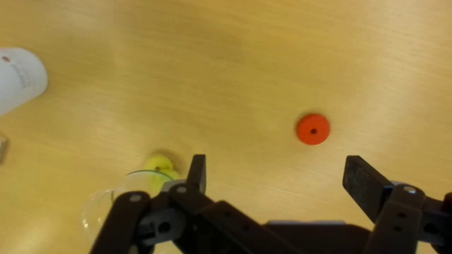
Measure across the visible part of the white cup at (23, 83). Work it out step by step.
True span ~ 6.3 cm
Edge pixels: (23, 49), (23, 103)
Span in pixels = 103 - 49 = 54 px
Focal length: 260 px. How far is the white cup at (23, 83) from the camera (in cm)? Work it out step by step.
Distance = focal length * true span / span in pixels = 260 * 6.3 / 54 = 30.3 cm
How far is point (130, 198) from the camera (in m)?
0.105
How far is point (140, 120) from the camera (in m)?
0.332
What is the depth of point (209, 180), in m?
0.357
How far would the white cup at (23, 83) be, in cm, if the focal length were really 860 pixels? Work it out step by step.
Distance = focal length * true span / span in pixels = 860 * 6.3 / 54 = 100.3 cm
